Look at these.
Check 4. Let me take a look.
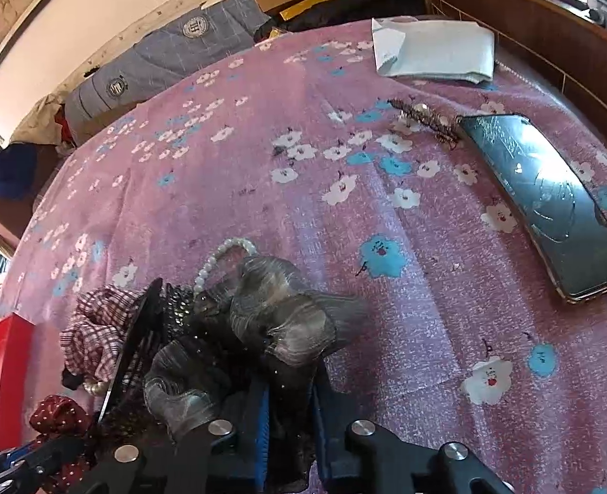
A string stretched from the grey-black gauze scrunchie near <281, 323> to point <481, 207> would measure 14.4 centimetres.
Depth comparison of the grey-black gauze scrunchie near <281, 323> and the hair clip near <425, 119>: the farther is the hair clip.
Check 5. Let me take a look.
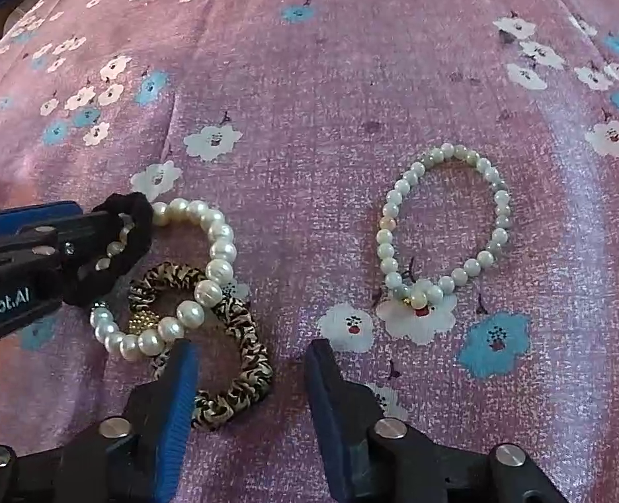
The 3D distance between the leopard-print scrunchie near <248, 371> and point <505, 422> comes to 8.5 centimetres.
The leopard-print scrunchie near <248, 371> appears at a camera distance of 12.7 centimetres.
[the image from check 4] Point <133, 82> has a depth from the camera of 130.7 centimetres.
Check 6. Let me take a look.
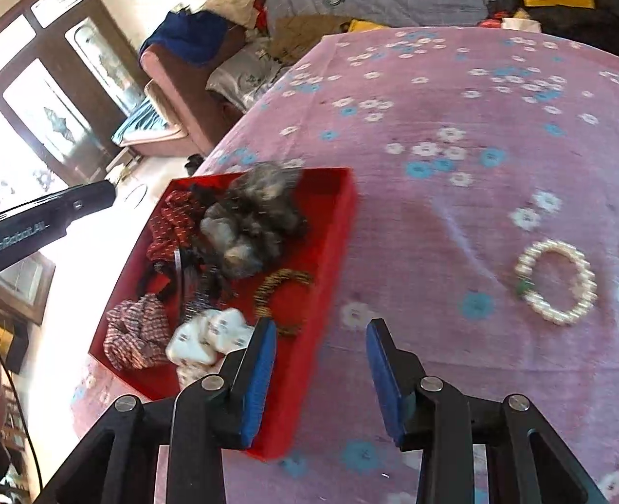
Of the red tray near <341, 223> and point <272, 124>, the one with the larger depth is point <272, 124>.
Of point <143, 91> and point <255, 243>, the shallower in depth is point <255, 243>.
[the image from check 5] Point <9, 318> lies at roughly 8.0 centimetres from the camera.
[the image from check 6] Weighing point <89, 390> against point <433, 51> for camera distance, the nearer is point <89, 390>.
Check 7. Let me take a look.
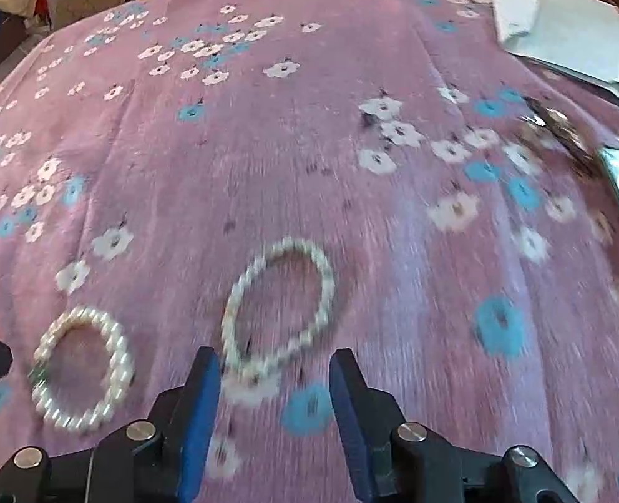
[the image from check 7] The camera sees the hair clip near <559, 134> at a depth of 19.6 centimetres.
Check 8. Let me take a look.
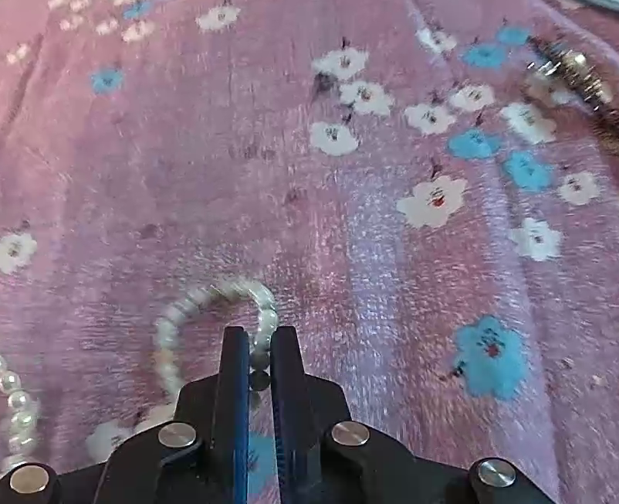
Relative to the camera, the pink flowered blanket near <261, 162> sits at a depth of 19.9 centimetres.
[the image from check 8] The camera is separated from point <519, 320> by 15.2 centimetres.
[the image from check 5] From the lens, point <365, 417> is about 8.4 centimetres away.
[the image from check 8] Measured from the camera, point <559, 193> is 17.2 centimetres away.
